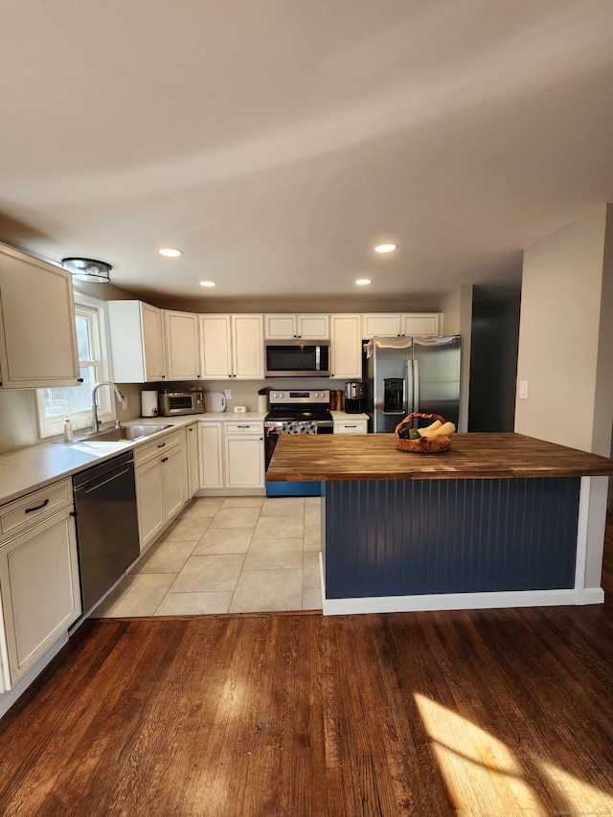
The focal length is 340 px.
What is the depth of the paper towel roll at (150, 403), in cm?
388.7
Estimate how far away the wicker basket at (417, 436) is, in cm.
190.2
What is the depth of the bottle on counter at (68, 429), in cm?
252.1
